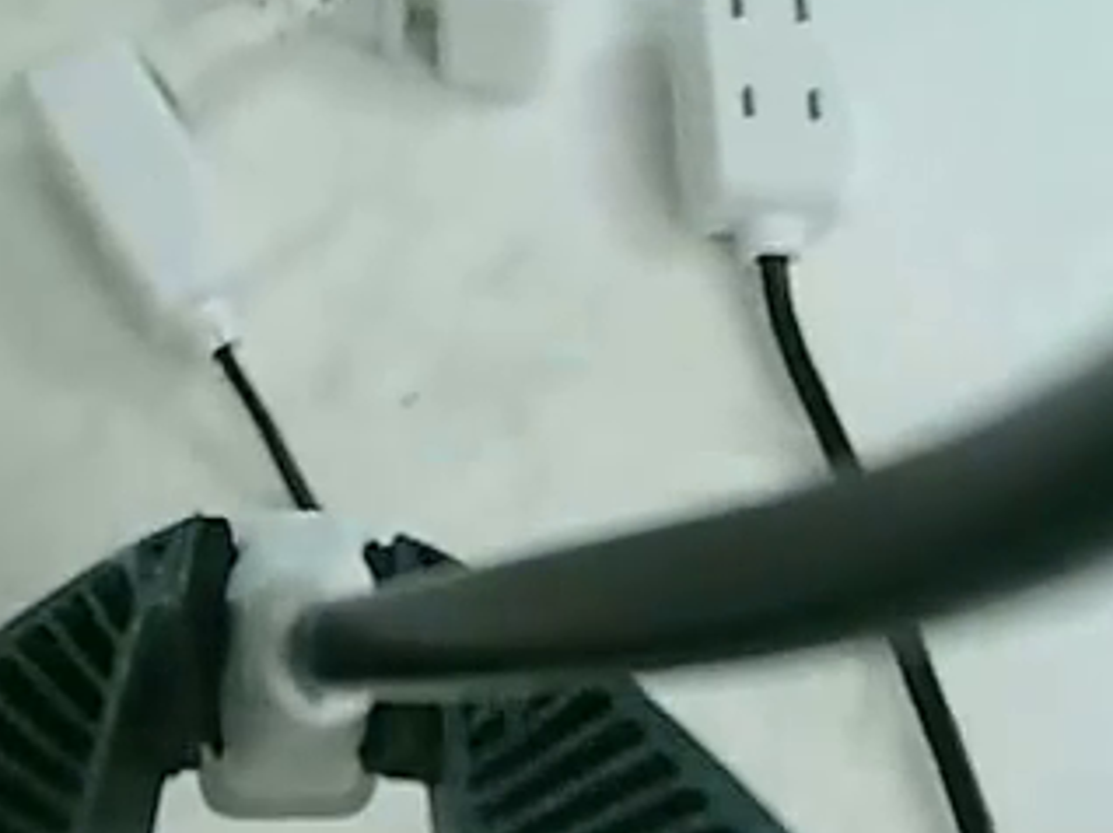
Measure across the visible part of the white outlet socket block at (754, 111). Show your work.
Real size ~ 2.9 cm
Opposite edges: (674, 125), (836, 97)
Size in pixels = sqrt((836 - 674)**2 + (125 - 97)**2) = 164 px
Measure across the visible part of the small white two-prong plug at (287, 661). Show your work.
Real size ~ 2.4 cm
Opposite edges: (287, 512), (287, 817)
Size in pixels = 817 - 512 = 305 px
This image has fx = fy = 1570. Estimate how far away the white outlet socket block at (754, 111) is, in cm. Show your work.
Depth = focal length * real size / size in pixels = 1570 * 2.9 / 164 = 27.8 cm
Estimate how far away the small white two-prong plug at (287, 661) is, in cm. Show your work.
Depth = focal length * real size / size in pixels = 1570 * 2.4 / 305 = 12.4 cm
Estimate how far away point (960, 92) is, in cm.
31.0
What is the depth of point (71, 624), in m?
0.113
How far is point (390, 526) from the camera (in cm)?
25.7
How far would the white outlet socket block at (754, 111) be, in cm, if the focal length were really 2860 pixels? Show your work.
Depth = focal length * real size / size in pixels = 2860 * 2.9 / 164 = 50.6 cm
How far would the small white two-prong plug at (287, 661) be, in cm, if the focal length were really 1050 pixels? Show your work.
Depth = focal length * real size / size in pixels = 1050 * 2.4 / 305 = 8.3 cm
